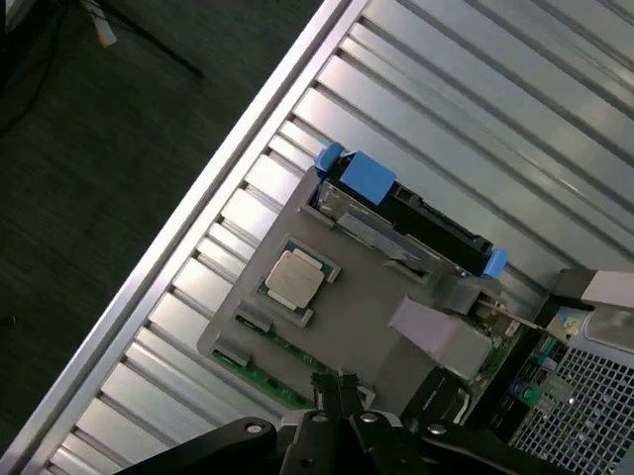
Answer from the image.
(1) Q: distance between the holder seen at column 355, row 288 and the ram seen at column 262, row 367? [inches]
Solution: 4.5
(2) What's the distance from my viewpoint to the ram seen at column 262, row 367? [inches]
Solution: 14.2
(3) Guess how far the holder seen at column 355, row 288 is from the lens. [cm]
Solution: 36.4
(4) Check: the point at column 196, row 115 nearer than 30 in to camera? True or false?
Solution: False
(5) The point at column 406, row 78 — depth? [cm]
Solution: 38.2
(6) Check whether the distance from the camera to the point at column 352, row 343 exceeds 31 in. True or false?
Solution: False
